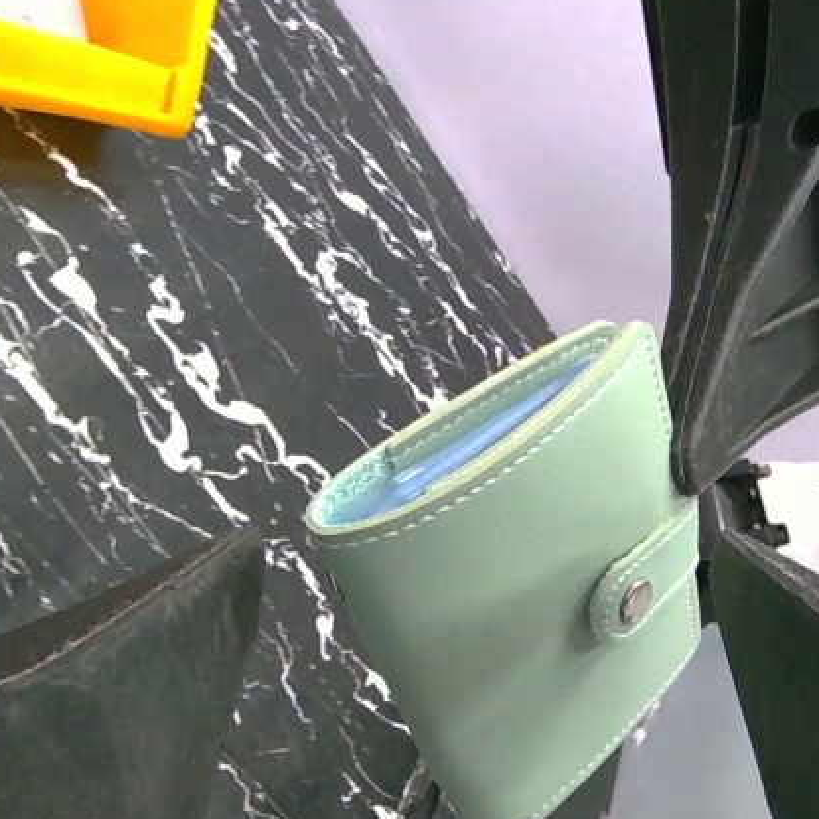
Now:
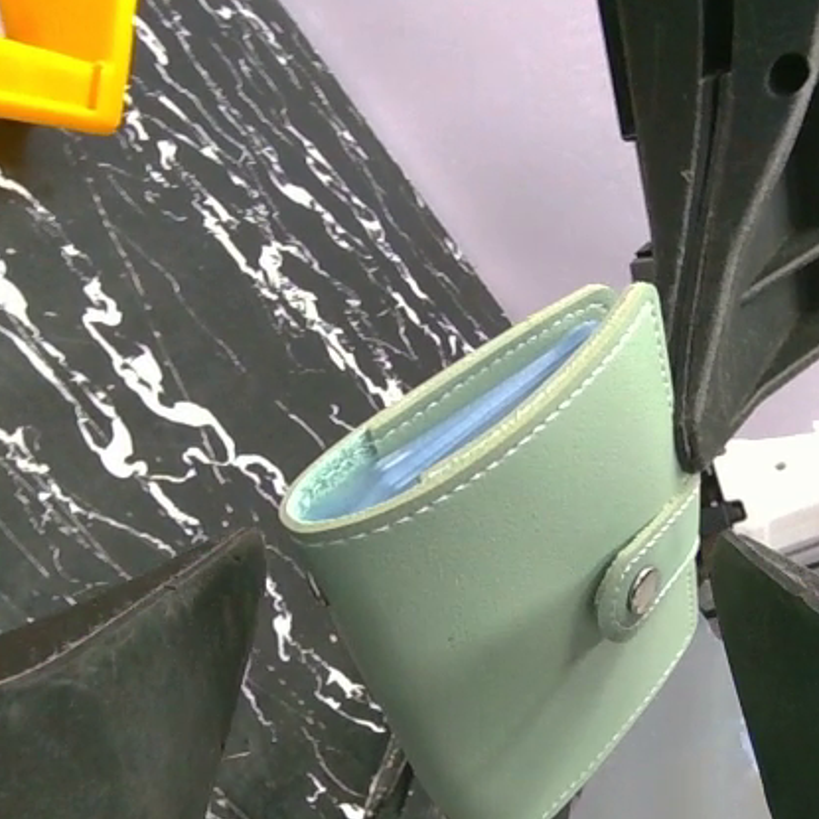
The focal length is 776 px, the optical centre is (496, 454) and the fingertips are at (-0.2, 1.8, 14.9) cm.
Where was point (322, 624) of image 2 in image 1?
[349, 622]
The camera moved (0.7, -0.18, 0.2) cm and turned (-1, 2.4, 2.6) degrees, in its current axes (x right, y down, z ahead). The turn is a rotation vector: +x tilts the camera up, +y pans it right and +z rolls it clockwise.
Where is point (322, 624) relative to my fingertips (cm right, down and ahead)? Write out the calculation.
Match in image 1: (349, 622)
Lens distortion: small
Corrected for the turn = (349, 622) rotated by (1, -2.4, -2.6) degrees = (323, 617)
Parallax in y = 617 - 624 = -7 px, too small to triangulate
Depth: about 36.3 cm
Right of the camera = (x - centre x) * depth / focal length = (322 - 496) * 36.3 / 776 = -8.1 cm
Down from the camera = (y - centre y) * depth / focal length = (624 - 454) * 36.3 / 776 = 8.0 cm
Offset = (right, down, depth) - fingertips = (-8.1, 8.0, 36.3) - (-0.2, 1.8, 14.9) = (-7.9, 6.2, 21.4) cm
If I closed now, would that point be between the fingertips? no
